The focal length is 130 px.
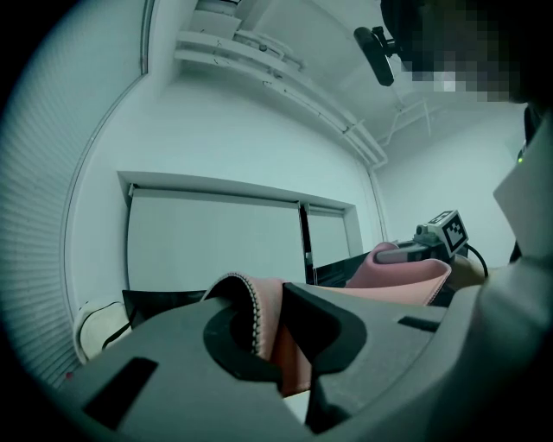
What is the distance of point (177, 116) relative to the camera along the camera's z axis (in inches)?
25.51

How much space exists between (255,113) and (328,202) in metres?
1.179

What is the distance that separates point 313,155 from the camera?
1.319 m

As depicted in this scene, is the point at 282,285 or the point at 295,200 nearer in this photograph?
the point at 282,285

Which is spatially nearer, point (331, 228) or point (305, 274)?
point (305, 274)

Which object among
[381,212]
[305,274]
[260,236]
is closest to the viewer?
[260,236]

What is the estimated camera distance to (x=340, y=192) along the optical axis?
144.4 centimetres

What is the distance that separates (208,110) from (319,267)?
174.0cm

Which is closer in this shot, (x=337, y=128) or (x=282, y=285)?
(x=282, y=285)

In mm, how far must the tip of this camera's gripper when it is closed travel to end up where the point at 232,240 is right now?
800

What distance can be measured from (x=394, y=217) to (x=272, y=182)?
276.5 centimetres

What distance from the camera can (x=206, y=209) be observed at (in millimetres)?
799

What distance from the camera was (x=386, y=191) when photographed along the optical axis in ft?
7.574

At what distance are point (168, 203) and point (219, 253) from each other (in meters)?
0.456

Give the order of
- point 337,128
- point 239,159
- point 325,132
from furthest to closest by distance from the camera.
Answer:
1. point 325,132
2. point 337,128
3. point 239,159

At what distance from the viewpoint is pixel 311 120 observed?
1.569 meters

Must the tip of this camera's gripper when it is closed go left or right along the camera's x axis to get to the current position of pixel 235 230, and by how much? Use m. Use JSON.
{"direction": "left", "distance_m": 0.290}

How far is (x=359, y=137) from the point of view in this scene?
1714 mm

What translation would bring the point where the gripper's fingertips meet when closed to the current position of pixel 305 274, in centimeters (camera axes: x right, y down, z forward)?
(24.8, 44.0, 99.3)

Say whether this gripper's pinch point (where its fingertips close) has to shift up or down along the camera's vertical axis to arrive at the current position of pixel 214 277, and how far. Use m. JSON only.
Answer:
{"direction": "down", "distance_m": 0.308}

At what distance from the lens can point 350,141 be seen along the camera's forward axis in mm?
1706

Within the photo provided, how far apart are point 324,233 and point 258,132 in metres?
1.210

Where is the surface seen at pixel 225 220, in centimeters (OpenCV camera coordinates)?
(-34.8, 0.5, 84.7)

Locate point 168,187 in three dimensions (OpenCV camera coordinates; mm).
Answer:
(-693, -207, 689)

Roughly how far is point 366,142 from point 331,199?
158.6 centimetres

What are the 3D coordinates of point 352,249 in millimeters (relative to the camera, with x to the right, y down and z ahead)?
(1001, 389, 1579)

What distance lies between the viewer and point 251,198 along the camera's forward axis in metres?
0.987
